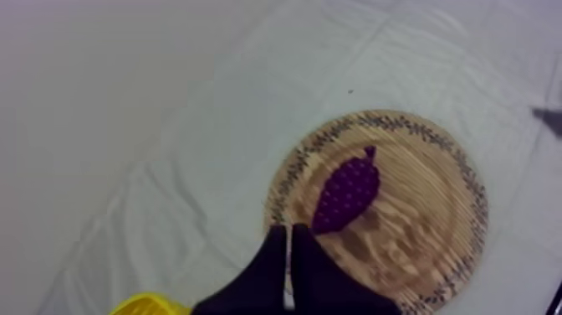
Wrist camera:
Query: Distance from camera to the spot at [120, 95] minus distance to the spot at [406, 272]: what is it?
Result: 10.2 cm
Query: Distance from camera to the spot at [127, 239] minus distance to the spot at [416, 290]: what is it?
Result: 17.4 cm
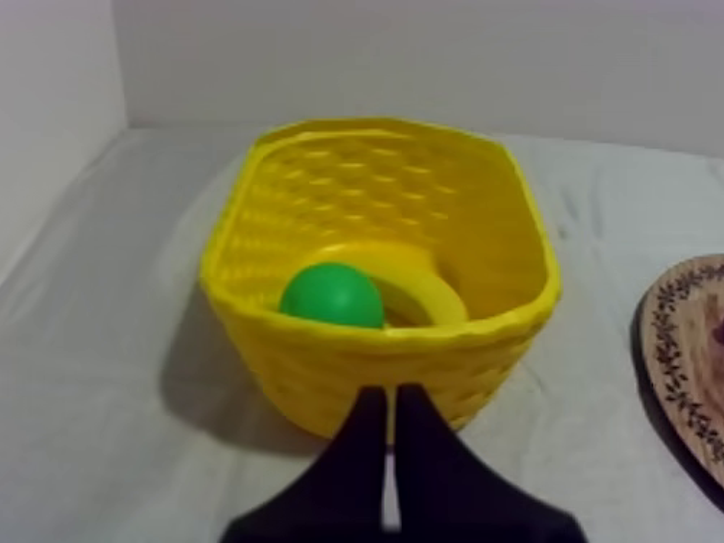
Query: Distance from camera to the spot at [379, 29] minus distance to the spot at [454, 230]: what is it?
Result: 16.8 cm
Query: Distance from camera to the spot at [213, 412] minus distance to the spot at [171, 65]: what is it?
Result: -29.8 cm
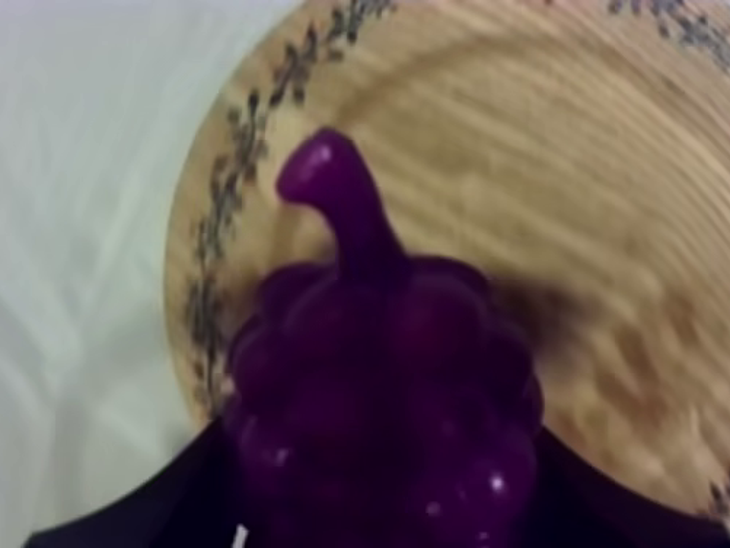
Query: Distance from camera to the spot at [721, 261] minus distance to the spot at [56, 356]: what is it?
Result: -8.0 cm
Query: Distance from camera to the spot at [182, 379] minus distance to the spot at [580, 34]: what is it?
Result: 5.6 cm
